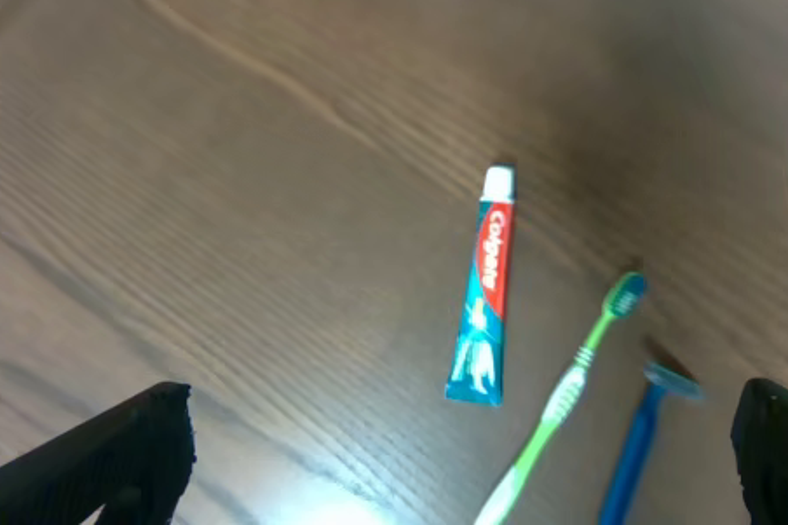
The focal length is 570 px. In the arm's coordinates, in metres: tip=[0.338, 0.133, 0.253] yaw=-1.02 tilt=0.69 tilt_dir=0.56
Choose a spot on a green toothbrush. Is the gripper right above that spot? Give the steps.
Green toothbrush: at (628, 290)
Where the gripper would land: (452, 365)
Gap right in the picture ≈ 0.112 m
Gap up in the picture ≈ 0.046 m
Picture right, in the arm's axes = (cos(yaw), sin(yaw)) = (cos(-1.02), sin(-1.02)) = (0.523, -0.852)
Picture up, in the arm's axes = (-sin(yaw), cos(yaw)) = (0.852, 0.523)
Move = gap right × picture right + gap up × picture up = 0.112 × (0.523, -0.852) + 0.046 × (0.852, 0.523) = (0.098, -0.071) m
New position = tip + move = (0.338, 0.133) + (0.098, -0.071) = (0.436, 0.062) m
Length of the move = √(0.098² + (-0.071)²) = 0.121 m
Lined up (within 0.02 m)? 0.121 ≥ 0.02, so no
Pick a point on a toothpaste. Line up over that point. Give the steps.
Toothpaste: at (473, 386)
Where the gripper would land: (452, 365)
Gap right in the picture ≈ 0.013 m
Gap up in the picture ≈ -0.013 m
Picture right, in the arm's axes = (cos(yaw), sin(yaw)) = (cos(-1.02), sin(-1.02)) = (0.523, -0.852)
Picture up, in the arm's axes = (-sin(yaw), cos(yaw)) = (0.852, 0.523)
Move = gap right × picture right + gap up × picture up = 0.013 × (0.523, -0.852) + (-0.013) × (0.852, 0.523) = (-0.004, -0.018) m
New position = tip + move = (0.338, 0.133) + (-0.004, -0.018) = (0.334, 0.115) m
Length of the move = √((-0.004)² + (-0.018)²) = 0.018 m
Lined up before moving (within 0.02 m)? 0.018 < 0.02, so yes
